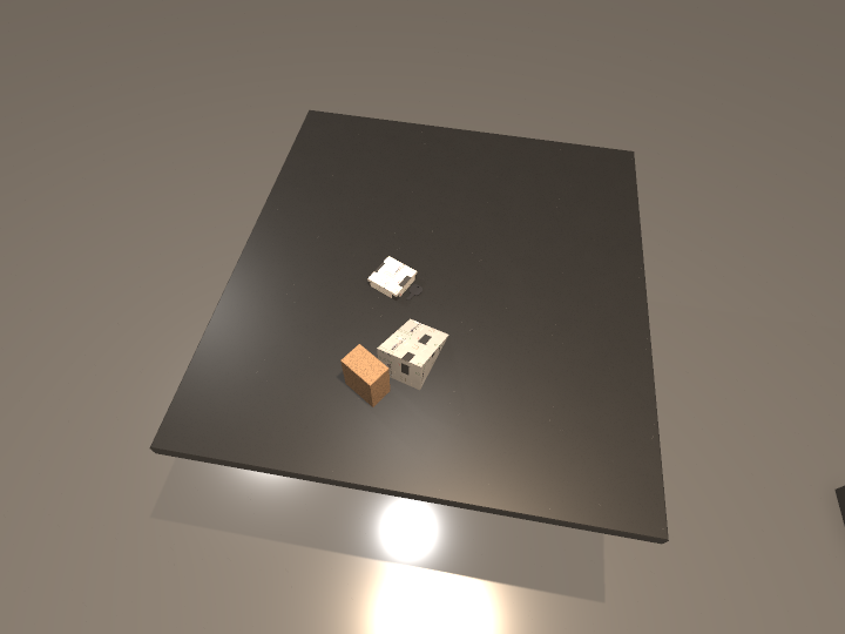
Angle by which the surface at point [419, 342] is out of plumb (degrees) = 56
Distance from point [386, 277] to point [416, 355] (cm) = 22
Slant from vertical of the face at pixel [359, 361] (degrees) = 90
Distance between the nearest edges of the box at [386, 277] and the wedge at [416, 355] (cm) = 5
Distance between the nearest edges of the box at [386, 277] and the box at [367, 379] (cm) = 17
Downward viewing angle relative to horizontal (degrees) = 56
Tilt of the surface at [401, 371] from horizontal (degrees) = 90
